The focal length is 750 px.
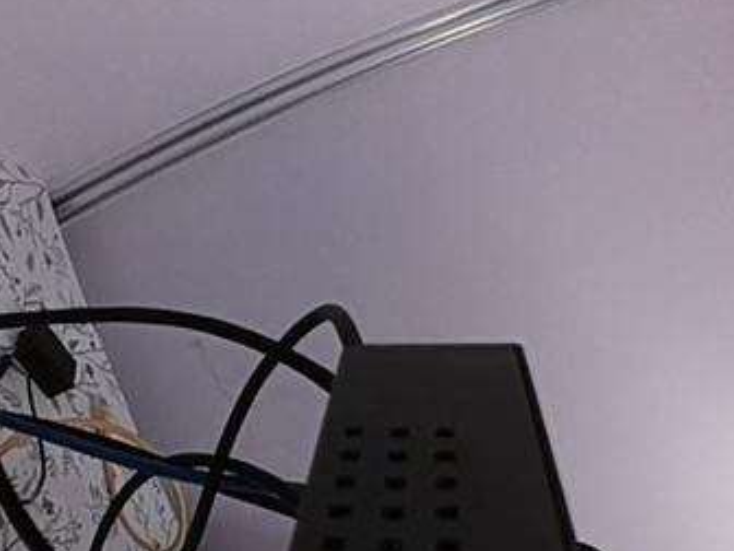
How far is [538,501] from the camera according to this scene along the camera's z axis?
0.234 ft

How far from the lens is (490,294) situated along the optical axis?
30.67 inches

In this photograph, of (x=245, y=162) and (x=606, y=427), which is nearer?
(x=606, y=427)

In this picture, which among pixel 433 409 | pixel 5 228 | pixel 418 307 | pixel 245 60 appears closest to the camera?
pixel 433 409

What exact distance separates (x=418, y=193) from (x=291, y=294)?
17.3cm

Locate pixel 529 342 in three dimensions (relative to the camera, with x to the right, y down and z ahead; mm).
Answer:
(172, 70, 771)

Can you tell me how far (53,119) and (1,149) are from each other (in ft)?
0.20

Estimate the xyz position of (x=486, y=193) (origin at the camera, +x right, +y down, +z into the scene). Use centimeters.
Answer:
(12.8, -8.9, 79.5)

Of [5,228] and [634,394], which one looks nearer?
[5,228]

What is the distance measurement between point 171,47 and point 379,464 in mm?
629

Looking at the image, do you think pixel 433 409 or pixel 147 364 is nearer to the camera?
pixel 433 409

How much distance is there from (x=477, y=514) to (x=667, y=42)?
2.877 feet

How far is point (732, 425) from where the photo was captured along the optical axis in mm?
749

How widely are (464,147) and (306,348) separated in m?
0.28

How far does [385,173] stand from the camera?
801 millimetres

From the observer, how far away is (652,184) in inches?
31.20

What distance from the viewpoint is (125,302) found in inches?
31.20

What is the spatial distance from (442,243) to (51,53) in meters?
0.44

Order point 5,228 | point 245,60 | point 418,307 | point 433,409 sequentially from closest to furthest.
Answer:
point 433,409 < point 5,228 < point 245,60 < point 418,307

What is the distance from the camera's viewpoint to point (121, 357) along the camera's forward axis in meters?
0.77

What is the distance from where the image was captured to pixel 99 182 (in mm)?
792

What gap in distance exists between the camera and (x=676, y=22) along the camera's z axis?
0.82 metres

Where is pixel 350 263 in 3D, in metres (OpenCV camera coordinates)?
(-0.017, -0.013, 0.788)
